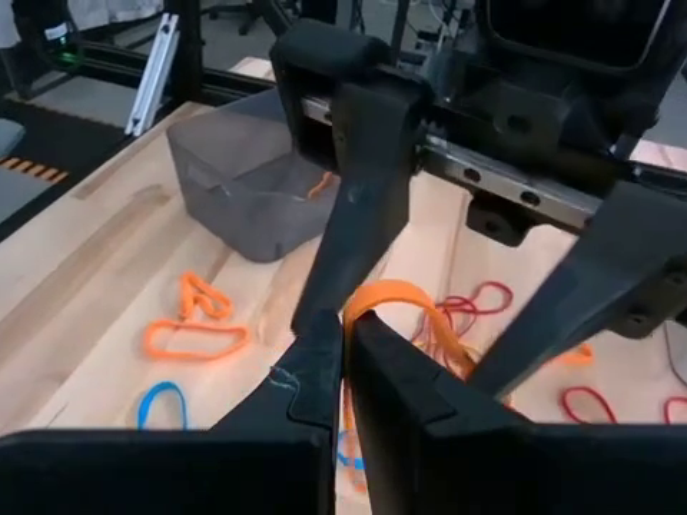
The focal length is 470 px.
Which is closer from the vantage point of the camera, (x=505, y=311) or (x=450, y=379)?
(x=450, y=379)

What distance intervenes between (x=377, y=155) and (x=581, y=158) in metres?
0.06

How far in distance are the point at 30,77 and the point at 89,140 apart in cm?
97.2

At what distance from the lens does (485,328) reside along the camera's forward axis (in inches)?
14.93

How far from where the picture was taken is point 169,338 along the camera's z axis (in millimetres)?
330

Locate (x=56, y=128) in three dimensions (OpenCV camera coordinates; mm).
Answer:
(-1411, -637, 2159)

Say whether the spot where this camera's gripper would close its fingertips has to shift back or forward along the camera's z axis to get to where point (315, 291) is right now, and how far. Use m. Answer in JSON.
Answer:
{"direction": "forward", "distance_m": 0.028}

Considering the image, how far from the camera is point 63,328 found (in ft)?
1.06

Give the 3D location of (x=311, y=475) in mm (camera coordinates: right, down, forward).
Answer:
(-2, 16, 34)

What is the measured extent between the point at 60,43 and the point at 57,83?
98.66 inches

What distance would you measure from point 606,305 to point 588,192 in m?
0.04

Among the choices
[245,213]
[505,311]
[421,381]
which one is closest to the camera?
[421,381]

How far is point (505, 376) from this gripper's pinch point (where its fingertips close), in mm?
41

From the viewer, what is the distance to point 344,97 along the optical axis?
5.87 inches

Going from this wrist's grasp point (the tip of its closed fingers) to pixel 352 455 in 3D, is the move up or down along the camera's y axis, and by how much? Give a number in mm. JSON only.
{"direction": "down", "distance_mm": 102}

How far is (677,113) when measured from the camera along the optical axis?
2987 mm

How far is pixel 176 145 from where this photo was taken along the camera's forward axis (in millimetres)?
381

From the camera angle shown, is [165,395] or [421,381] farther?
[165,395]

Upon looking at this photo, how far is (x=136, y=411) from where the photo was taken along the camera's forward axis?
286mm

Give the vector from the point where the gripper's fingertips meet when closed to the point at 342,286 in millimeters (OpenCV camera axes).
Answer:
(-2, -9, 31)

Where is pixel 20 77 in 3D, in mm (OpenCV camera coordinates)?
(-1886, -1051, 2541)

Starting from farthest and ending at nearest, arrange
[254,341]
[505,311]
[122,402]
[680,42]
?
[505,311] → [254,341] → [122,402] → [680,42]

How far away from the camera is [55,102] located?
96.45 inches

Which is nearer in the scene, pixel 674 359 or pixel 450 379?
pixel 450 379

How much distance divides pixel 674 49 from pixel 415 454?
12.4 cm

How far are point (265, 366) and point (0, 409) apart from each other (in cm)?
16.8

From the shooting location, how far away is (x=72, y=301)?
342mm
